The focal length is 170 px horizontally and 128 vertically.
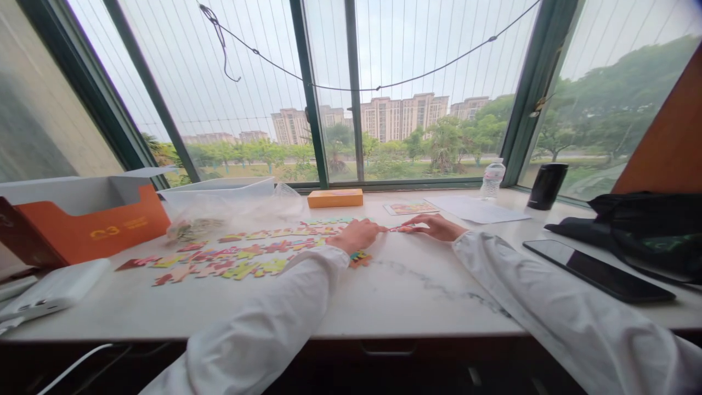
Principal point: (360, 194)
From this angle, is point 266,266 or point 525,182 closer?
point 266,266

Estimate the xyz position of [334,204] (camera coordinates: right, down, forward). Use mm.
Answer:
(-102, 53, 690)

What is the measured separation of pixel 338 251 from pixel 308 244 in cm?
17.0

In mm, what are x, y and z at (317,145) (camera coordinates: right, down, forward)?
(-198, -299, 811)

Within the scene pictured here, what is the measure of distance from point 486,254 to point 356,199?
473 mm

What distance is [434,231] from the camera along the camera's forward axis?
42.1 centimetres

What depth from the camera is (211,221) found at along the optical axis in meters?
0.55

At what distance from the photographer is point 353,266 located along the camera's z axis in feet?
1.14

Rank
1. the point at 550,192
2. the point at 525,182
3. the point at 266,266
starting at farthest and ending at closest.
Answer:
the point at 525,182, the point at 550,192, the point at 266,266

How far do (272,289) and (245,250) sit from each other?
24.7 cm

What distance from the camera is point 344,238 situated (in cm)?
35.0

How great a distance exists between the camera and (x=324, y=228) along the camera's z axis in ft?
1.73

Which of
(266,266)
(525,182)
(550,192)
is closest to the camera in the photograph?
(266,266)

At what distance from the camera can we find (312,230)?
512mm

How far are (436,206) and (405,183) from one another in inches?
13.01

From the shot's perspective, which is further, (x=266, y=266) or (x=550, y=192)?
(x=550, y=192)

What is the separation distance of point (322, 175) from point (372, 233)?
22.60 inches

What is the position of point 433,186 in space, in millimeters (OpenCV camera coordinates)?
(405, -57, 957)

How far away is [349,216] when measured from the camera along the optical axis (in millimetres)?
613

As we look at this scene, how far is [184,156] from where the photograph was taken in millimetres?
921

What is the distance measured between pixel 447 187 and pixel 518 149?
0.40 m

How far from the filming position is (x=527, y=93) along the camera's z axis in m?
0.74
